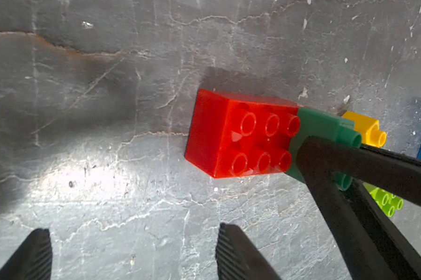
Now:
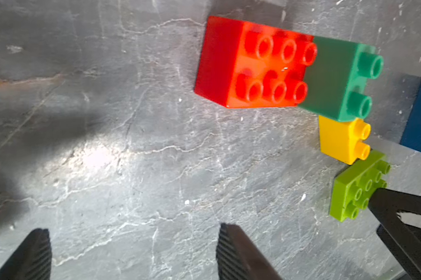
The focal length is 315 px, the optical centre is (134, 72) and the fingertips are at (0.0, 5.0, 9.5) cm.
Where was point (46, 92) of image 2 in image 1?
[108, 66]
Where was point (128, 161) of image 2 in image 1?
[168, 139]
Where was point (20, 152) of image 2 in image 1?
[83, 116]
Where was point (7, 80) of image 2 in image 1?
[79, 51]
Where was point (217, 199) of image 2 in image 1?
[242, 192]
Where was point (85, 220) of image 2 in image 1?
[130, 190]
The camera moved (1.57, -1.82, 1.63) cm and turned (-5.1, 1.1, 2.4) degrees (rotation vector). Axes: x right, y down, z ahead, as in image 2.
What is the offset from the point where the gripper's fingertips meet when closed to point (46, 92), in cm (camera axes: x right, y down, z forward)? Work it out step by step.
Same point in image 1: (108, 66)
Lens distortion: small
Corrected for the turn = (108, 66) rotated by (5.1, -1.1, -2.4) degrees = (101, 39)
Shift in x = 101 - 46 = 55 px
Pixels from centre = 101 - 134 = -33 px
Depth = (focal length × move right - pixels from centre × move ahead) / shift = (315 × 1.57 - (-33) × 1.63) / 55 = (494.55 - (-53.79)) / 55 = 548.34 / 55 = 10.0 cm
Right of the camera = (x - centre x) × depth / focal length = (46 - 134) × 10.0 / 315 = -2.8 cm
Down from the camera = (y - centre y) × depth / focal length = (92 - 72) × 10.0 / 315 = 0.6 cm
From the fingertips = (right, down, depth) - fingertips = (-2.8, 0.6, 10.0) - (0.0, 5.0, 9.5) = (-2.8, -4.4, 0.5) cm
If I closed now, would that point be between the fingertips? no
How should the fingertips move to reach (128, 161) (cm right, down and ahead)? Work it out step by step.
Same point in image 1: (168, 139)
Lens distortion: small
Corrected for the turn = (168, 139) rotated by (5.1, -1.1, -2.4) degrees = (164, 109)
Shift in y = 109 - 161 = -52 px
Pixels from centre = 109 - 72 = 37 px
Depth = (focal length × move down - pixels from centre × move ahead) / shift = (315 × (-1.82) - 37 × 1.63) / (-52) = (-573.3 - 60.31) / (-52) = -633.61 / (-52) = 12.2 cm
Right of the camera ≈ -0.2 cm
Down from the camera ≈ 3.2 cm
From the fingertips = (right, down, depth) - fingertips = (-0.2, 3.2, 12.2) - (0.0, 5.0, 9.5) = (-0.2, -1.8, 2.7) cm
If I closed now, would that point be between the fingertips? no
